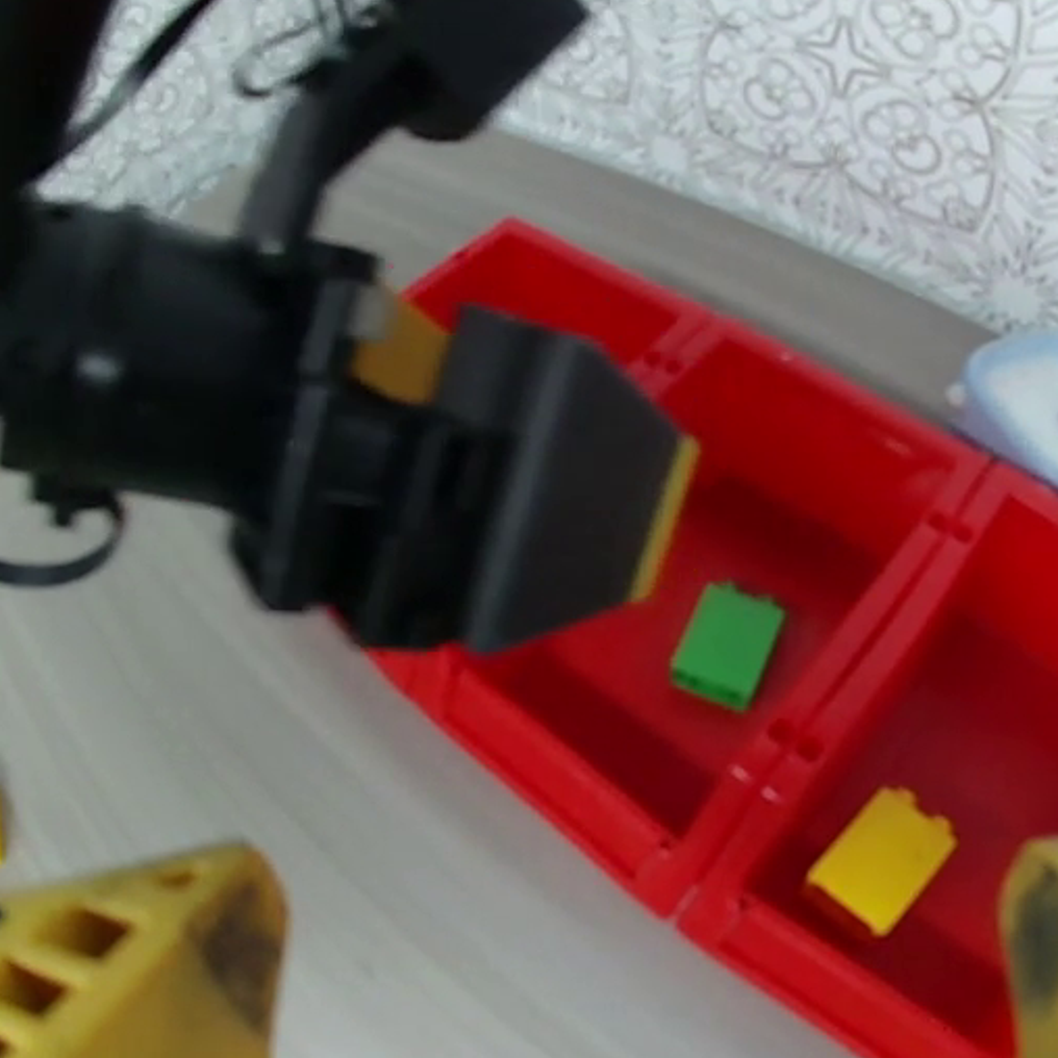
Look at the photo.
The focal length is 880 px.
[request] Who's farther from the camera here, the yellow lego at 894,848 or the green lego at 732,634?
A) the green lego B) the yellow lego
[reply] A
[request] teleop here, will the green lego at 732,634 fit between the pads at 5 cm open?
A) Yes B) No
[reply] A
